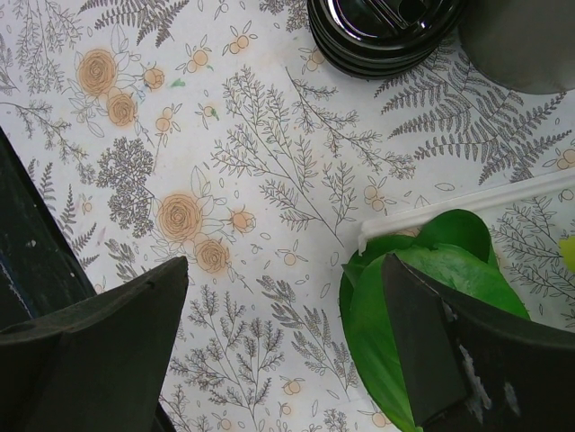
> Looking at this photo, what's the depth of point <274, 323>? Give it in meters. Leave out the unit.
0.273
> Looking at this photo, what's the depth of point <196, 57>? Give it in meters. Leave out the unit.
0.279
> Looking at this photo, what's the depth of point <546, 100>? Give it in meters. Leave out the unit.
0.222
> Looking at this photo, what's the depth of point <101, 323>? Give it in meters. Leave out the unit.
0.082
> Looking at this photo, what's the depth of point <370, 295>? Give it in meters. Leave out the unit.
0.190
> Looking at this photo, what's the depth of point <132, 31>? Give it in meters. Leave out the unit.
0.292
